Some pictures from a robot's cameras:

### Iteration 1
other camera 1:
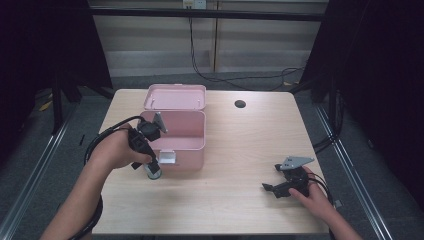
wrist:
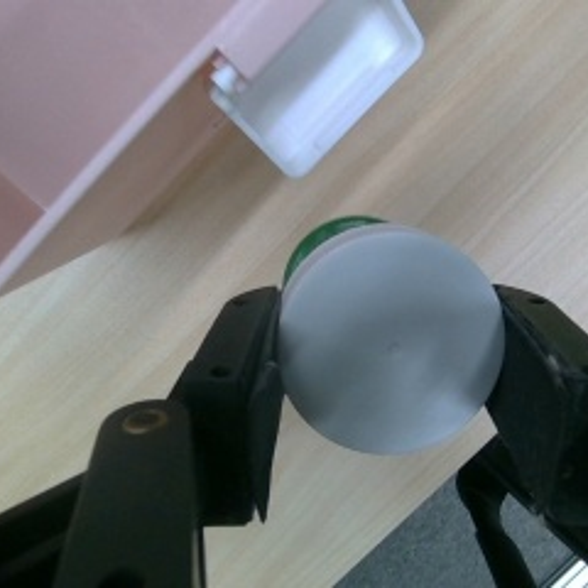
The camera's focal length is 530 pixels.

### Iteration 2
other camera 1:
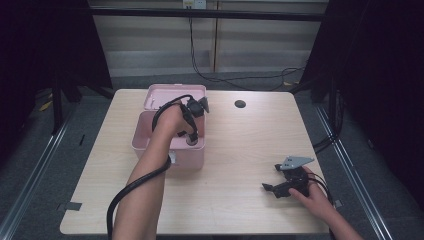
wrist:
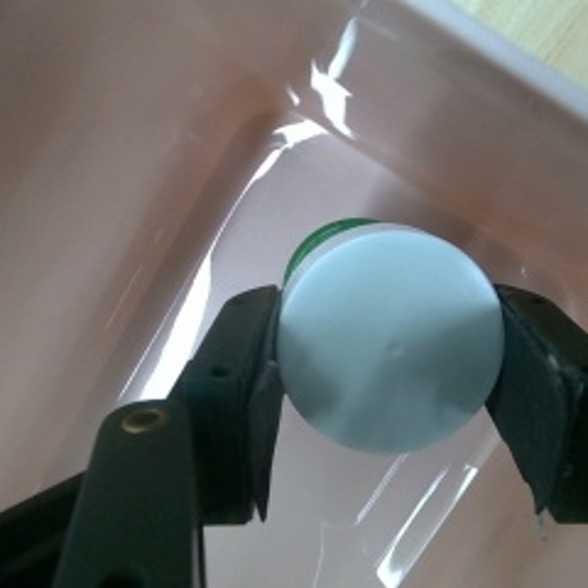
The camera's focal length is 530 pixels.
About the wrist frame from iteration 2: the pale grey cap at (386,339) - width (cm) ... 3.7
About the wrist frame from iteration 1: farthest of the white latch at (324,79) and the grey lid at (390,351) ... white latch
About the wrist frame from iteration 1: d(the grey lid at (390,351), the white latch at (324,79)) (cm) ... 7.4
